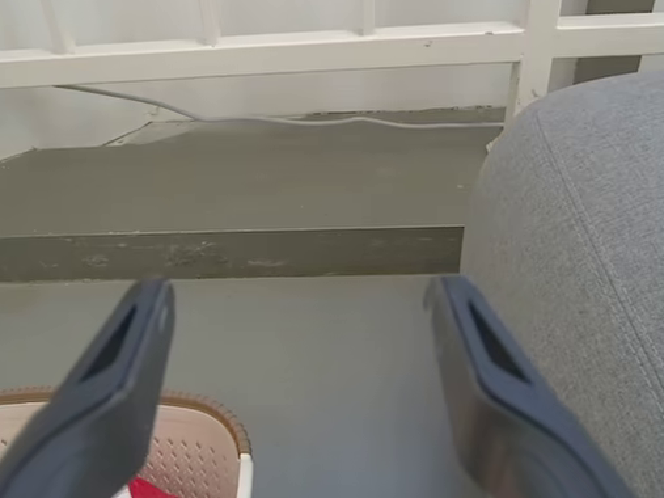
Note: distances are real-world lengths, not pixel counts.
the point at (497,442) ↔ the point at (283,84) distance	102.1 cm
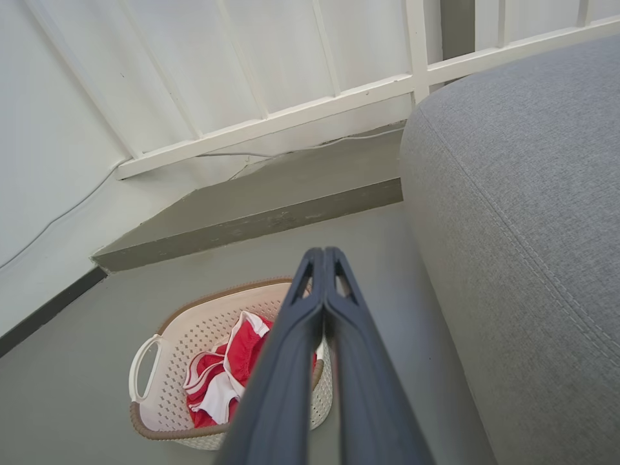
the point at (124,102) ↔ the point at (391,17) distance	79.2 cm
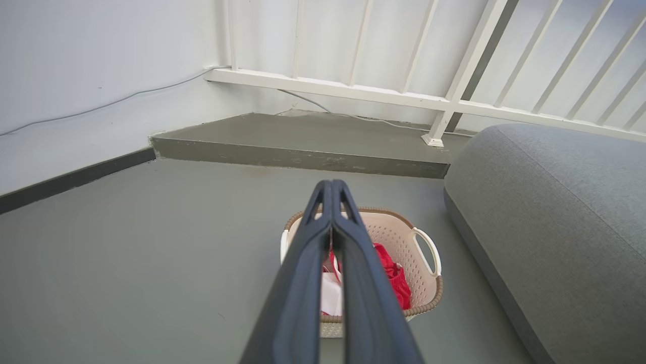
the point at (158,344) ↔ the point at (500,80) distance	143.9 cm
